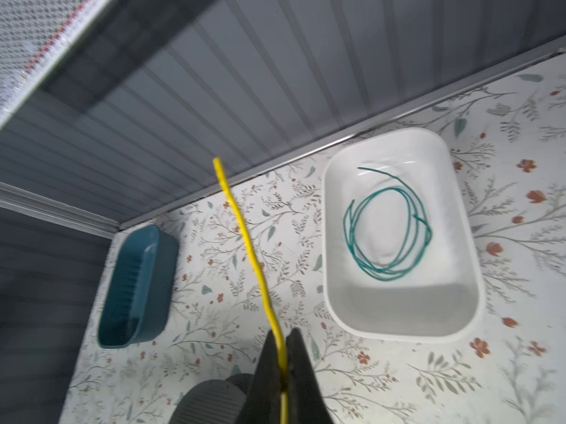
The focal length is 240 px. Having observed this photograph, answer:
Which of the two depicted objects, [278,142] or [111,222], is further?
[111,222]

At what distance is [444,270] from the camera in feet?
0.97

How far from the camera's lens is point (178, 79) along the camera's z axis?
0.38m

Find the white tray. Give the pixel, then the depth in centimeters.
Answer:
(399, 312), 30.0 centimeters

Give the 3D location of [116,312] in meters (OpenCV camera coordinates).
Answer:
(-0.393, 0.223, 0.572)

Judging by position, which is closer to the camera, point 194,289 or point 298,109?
point 298,109

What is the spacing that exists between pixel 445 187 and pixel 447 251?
75 mm

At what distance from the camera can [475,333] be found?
26.4cm

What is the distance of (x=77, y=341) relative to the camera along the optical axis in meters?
0.70

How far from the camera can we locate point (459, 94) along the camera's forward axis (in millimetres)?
368

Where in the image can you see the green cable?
(381, 277)

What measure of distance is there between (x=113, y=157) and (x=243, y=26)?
41.8 centimetres

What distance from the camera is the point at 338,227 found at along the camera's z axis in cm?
35.7

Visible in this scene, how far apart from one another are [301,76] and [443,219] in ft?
0.95

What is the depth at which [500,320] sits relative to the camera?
0.26 metres

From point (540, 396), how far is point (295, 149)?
18.92 inches

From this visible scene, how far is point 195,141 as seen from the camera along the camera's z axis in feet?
1.66

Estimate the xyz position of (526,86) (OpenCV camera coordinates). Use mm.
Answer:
(333, -161, 317)
